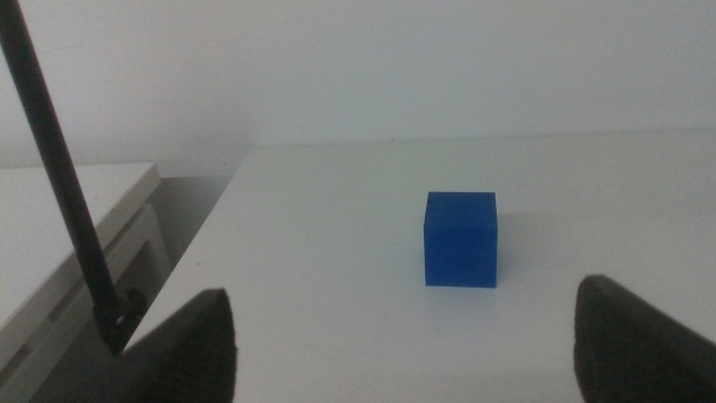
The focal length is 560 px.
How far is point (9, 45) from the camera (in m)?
0.38
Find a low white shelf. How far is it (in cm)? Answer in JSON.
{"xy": [27, 223], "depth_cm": 52.8}
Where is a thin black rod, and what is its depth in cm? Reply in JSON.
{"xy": [57, 169], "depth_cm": 41.2}
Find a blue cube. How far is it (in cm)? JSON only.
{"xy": [462, 241], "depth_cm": 38.9}
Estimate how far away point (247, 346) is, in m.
0.37
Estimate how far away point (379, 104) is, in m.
0.64
